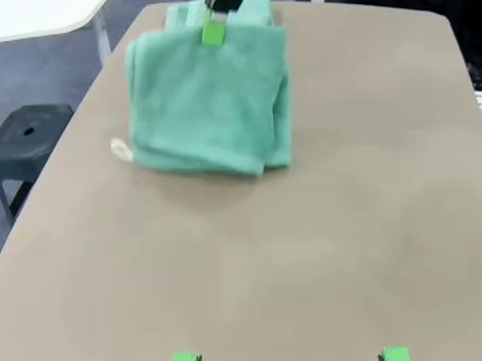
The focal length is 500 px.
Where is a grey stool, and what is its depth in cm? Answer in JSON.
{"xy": [21, 148], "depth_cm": 131.7}
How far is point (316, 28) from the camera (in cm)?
81.8
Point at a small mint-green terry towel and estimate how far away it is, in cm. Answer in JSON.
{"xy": [208, 104], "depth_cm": 53.5}
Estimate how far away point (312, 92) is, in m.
0.695
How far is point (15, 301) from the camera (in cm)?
47.8
